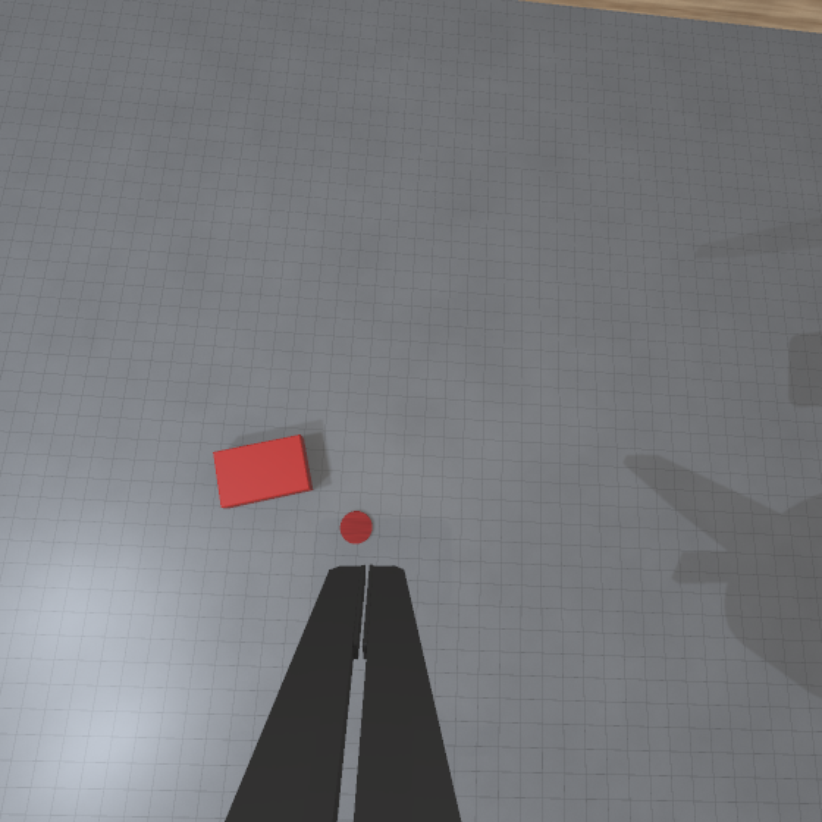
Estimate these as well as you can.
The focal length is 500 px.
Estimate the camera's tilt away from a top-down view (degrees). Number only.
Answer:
12
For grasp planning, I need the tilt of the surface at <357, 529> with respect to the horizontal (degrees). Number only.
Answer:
0
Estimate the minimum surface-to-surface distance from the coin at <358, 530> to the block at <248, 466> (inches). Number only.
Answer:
1.0
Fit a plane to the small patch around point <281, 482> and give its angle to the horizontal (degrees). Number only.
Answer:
0
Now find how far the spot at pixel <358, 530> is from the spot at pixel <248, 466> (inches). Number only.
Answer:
3.0
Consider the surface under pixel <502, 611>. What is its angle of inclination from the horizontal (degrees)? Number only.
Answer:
0
